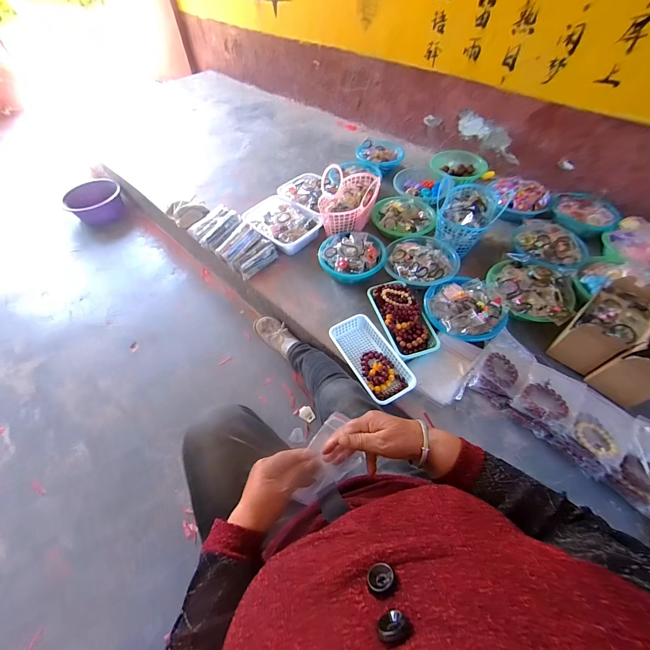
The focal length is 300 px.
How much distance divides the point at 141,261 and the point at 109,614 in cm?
127.8

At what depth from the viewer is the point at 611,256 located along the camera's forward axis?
1.01 metres

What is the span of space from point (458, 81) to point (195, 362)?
1.62m

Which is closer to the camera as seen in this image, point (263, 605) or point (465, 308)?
point (263, 605)

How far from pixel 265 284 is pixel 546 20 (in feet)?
4.45

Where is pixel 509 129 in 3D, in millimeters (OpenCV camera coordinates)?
(800, -847, 1303)

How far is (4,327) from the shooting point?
3.971ft

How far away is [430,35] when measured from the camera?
4.264 ft

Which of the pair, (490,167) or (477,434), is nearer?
(477,434)

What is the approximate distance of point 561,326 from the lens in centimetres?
81.2

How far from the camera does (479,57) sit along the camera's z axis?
1229 mm

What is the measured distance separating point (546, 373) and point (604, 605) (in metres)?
0.68

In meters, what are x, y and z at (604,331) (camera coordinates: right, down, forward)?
(0.645, 0.015, 0.695)

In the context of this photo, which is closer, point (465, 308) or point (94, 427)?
point (465, 308)

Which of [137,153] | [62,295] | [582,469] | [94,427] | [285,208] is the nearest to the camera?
[582,469]

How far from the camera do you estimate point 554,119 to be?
117.9 centimetres

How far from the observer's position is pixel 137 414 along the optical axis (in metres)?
0.98

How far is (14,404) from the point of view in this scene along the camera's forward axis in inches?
40.26

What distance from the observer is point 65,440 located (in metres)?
0.95

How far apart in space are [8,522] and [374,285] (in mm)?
1239

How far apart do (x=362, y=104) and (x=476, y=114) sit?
2.242ft

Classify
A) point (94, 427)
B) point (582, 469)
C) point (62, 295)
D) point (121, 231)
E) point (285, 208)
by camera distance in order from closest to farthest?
point (582, 469) < point (94, 427) < point (285, 208) < point (62, 295) < point (121, 231)

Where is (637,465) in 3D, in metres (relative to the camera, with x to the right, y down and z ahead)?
(0.664, 0.299, 0.641)
